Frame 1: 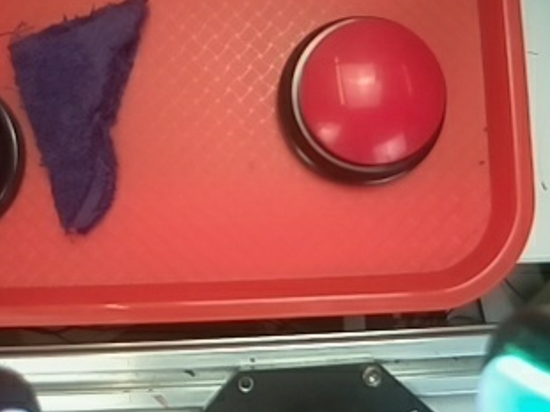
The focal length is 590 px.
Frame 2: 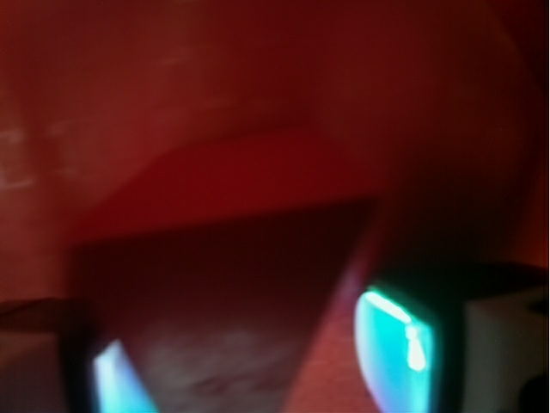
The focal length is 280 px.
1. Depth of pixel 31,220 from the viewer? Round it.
0.06 m
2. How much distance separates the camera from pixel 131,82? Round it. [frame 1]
0.31 m
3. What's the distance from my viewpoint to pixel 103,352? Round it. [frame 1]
0.30 m
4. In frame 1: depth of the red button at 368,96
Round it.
0.28 m
